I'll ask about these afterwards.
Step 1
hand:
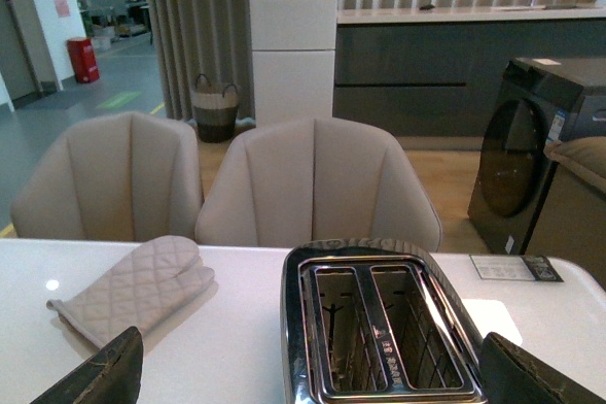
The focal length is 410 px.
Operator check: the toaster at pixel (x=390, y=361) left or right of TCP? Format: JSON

{"result": "right"}

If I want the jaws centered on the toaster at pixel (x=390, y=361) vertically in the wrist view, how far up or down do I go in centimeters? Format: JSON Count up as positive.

{"up_cm": -14.9}

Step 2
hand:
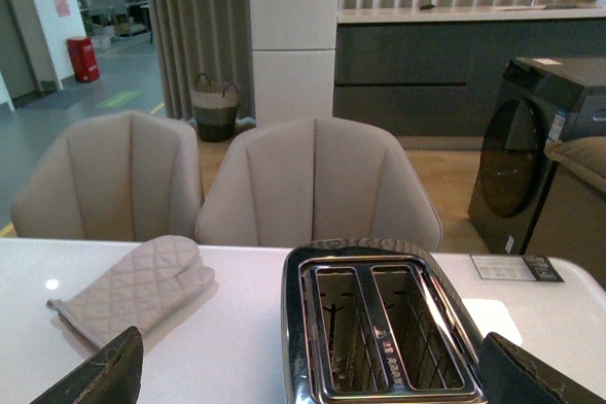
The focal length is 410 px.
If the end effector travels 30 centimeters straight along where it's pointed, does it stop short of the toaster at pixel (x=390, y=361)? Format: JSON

{"result": false}

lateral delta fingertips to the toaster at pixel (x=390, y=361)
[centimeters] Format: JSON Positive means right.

{"right_cm": 7.4}

